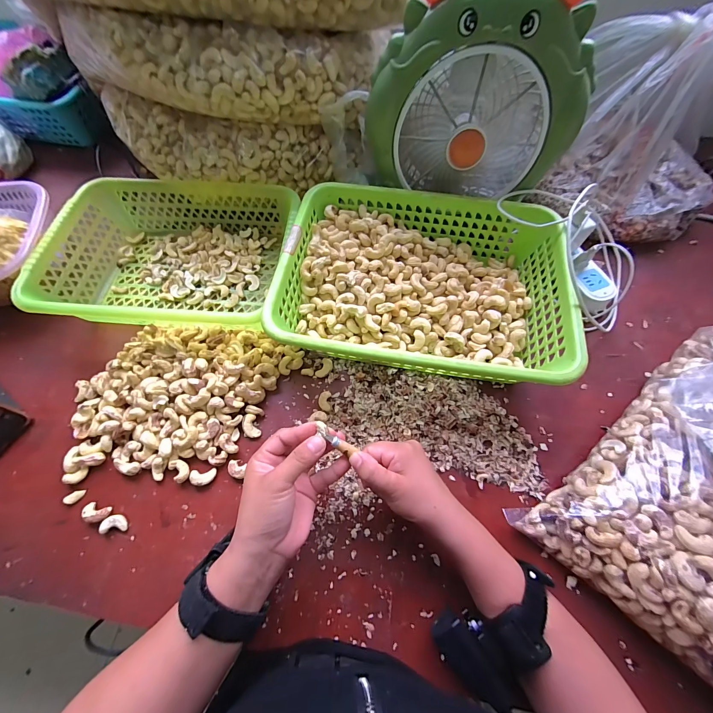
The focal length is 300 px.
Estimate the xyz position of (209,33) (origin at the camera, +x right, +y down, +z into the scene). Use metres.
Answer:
(-0.177, -0.388, 0.360)

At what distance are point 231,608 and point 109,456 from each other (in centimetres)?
24.4

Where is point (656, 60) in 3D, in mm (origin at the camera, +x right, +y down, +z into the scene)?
(407, -402, 406)

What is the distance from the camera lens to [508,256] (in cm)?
46.0

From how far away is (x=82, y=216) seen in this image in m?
0.441

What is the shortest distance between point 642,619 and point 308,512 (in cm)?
31.0

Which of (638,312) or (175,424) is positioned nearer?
(175,424)

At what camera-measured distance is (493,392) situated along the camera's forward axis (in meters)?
0.392

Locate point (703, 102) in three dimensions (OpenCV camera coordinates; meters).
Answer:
(0.529, -0.387, 0.456)

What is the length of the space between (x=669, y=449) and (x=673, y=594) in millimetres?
123

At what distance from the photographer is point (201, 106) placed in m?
0.388

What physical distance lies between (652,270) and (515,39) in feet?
1.346

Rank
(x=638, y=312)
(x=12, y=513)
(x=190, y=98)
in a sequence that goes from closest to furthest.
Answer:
(x=12, y=513) → (x=190, y=98) → (x=638, y=312)

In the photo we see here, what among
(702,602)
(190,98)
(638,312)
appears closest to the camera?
(702,602)

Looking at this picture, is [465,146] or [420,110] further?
[420,110]

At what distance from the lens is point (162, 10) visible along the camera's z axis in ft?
1.128

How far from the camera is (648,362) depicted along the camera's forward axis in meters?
0.403

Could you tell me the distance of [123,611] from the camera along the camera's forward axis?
29.5 cm

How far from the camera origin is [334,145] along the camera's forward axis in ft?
1.463

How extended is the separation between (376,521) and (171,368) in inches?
12.04

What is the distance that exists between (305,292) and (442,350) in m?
0.198

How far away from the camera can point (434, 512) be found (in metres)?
0.257
